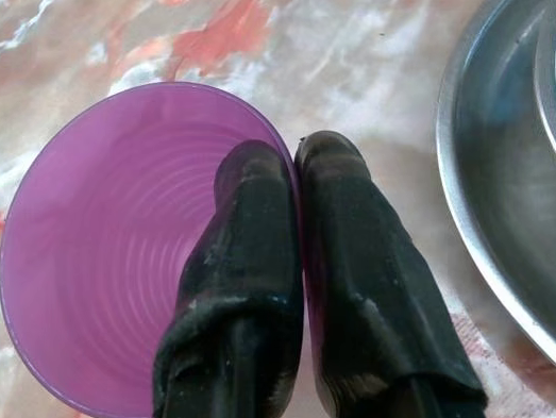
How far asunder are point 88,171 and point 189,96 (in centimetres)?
3.7

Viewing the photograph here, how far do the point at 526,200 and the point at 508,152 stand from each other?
0.017 m

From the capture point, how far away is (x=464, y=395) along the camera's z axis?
63 millimetres

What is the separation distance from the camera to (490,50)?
0.502ft

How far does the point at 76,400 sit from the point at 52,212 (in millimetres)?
51

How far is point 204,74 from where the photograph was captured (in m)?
0.244

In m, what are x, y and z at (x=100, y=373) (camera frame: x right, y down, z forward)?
(-0.044, 0.040, 0.105)

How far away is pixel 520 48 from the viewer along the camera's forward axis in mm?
147

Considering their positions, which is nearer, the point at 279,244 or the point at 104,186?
the point at 279,244

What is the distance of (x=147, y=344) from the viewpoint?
118 millimetres

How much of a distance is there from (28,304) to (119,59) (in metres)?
0.214

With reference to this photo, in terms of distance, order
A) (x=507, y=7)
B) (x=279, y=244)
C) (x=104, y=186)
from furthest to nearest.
(x=507, y=7) > (x=104, y=186) > (x=279, y=244)

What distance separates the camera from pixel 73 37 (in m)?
0.306

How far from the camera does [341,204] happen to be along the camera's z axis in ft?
0.225

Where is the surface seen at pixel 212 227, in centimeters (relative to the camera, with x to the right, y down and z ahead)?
(-1.0, 0.3, 6.6)

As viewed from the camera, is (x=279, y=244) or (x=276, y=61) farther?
(x=276, y=61)

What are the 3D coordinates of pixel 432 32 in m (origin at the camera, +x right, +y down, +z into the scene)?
(0.074, -0.086, 0.205)

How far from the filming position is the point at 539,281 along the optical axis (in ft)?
0.403

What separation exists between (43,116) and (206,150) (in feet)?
0.680

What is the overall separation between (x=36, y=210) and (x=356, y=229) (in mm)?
94

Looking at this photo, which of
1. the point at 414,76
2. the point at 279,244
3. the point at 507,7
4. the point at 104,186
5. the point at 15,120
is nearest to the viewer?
the point at 279,244

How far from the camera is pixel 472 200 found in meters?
0.137

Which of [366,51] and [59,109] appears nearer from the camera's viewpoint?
[366,51]
